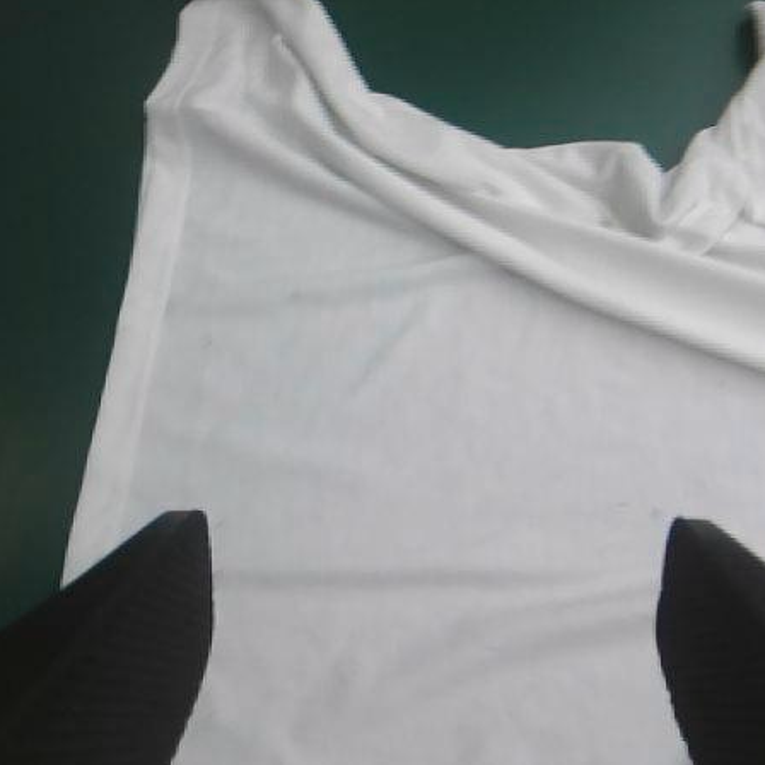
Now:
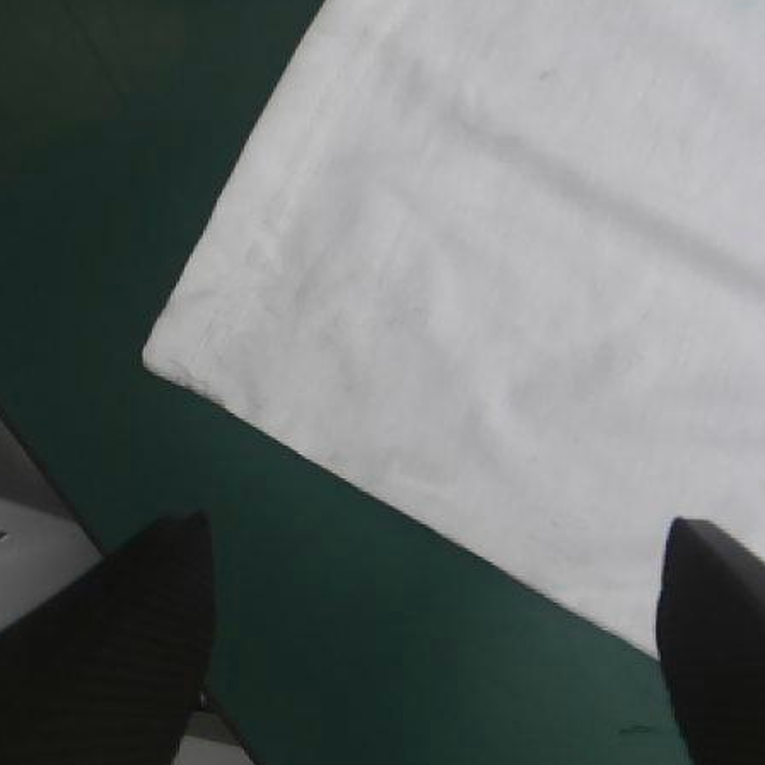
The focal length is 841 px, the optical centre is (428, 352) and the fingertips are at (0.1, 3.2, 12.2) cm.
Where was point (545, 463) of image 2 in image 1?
out of view
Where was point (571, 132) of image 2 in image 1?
[251, 550]
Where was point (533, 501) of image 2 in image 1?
out of view
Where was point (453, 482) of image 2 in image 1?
out of view
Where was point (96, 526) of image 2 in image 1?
out of view
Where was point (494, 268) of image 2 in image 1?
[246, 658]
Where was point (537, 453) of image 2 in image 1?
out of view
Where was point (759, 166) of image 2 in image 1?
[366, 511]
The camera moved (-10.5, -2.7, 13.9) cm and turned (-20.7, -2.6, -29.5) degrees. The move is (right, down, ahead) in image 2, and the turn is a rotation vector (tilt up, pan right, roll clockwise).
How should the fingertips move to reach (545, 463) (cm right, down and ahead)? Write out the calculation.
Same point in image 1: out of view, so can't triangulate
Depth ~ 25.5 cm
Right of the camera = (x - centre x) * depth / focal length = (545 - 428) * 25.5 / 841 = 3.5 cm
Down from the camera = (y - centre y) * depth / focal length = (463 - 352) * 25.5 / 841 = 3.4 cm
From the fingertips = (right, down, depth) - fingertips = (3.5, 3.4, 25.5) - (0.1, 3.2, 12.2) = (3.4, 0.2, 13.3) cm
Would closing now pinch that exact spot? no
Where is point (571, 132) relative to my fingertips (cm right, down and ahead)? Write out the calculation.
Same point in image 1: (251, 550)
Lens distortion: small
Without the rotation = (251, 550) rotated by (20.7, 2.6, 29.5) degrees = (293, 153)
Parallax in x = 293 - 571 = -278 px
Pixels from centre = 293 - 428 = -135 px
Depth = (focal length * move right - pixels from centre * move ahead) / parallax = (841 * (-10.5) - (-135) * 13.9) / (-278) = (-8830.5 - (-1876.5)) / (-278) = -6954 / (-278) = 25.0 cm
Right of the camera = (x - centre x) * depth / focal length = (571 - 428) * 25.0 / 841 = 4.3 cm
Down from the camera = (y - centre y) * depth / focal length = (132 - 352) * 25.0 / 841 = -6.5 cm
From the fingertips = (right, down, depth) - fingertips = (4.3, -6.5, 25.0) - (0.1, 3.2, 12.2) = (4.2, -9.7, 12.8) cm
Would closing now pinch that exact spot? no
